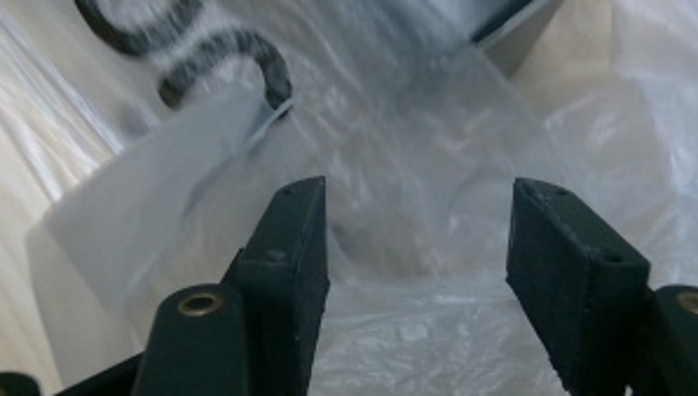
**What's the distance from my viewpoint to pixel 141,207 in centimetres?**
12.0

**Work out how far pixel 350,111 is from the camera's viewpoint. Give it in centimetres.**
12.9

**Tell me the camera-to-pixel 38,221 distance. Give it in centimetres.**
13.7

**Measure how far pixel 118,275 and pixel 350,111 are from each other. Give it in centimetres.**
6.7

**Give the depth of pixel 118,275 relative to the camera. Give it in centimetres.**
11.9

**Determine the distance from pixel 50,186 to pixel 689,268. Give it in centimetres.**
16.8

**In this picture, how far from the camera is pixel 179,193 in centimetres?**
12.2

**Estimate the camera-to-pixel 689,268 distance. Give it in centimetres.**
12.5

